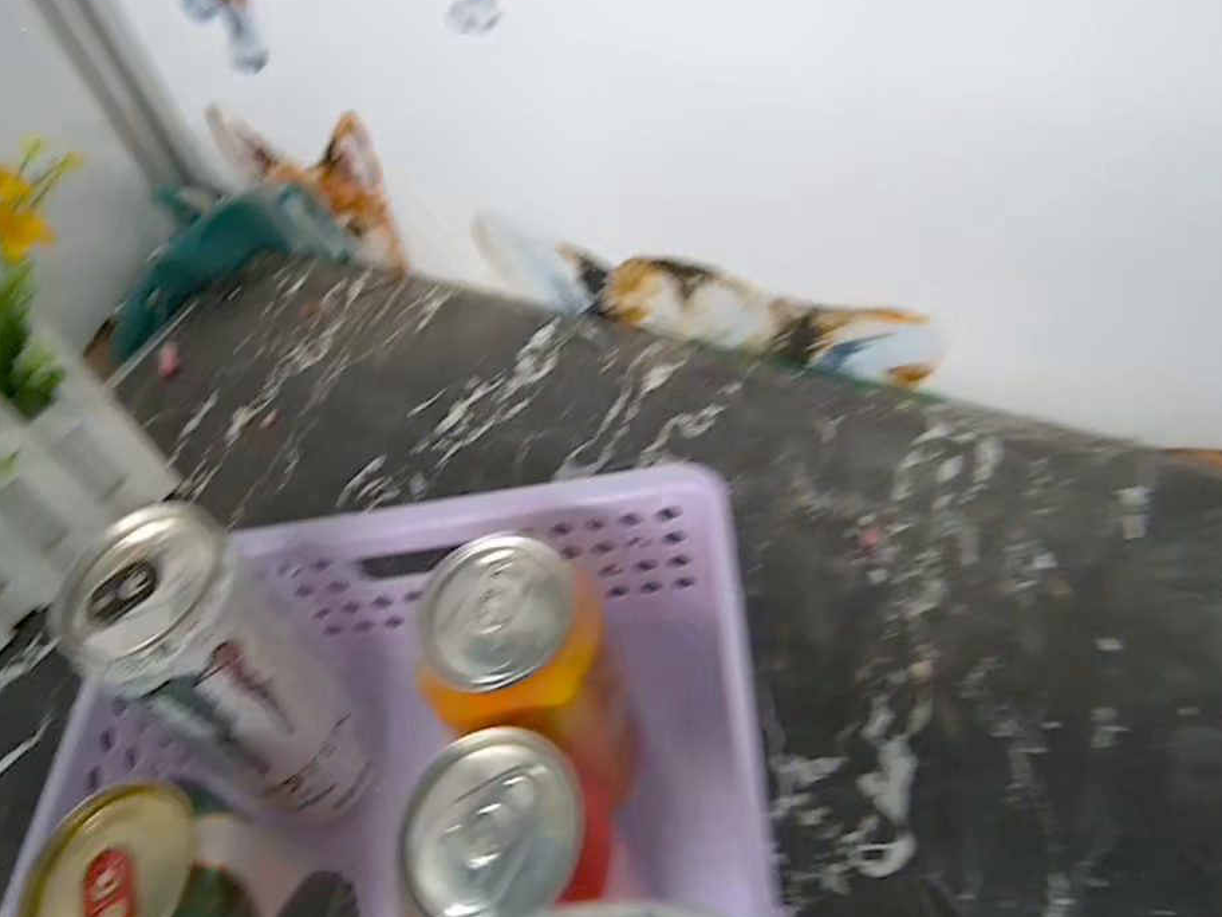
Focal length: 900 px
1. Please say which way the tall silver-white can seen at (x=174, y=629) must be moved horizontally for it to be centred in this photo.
right
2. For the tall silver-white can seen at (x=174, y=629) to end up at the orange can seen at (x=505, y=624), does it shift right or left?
right
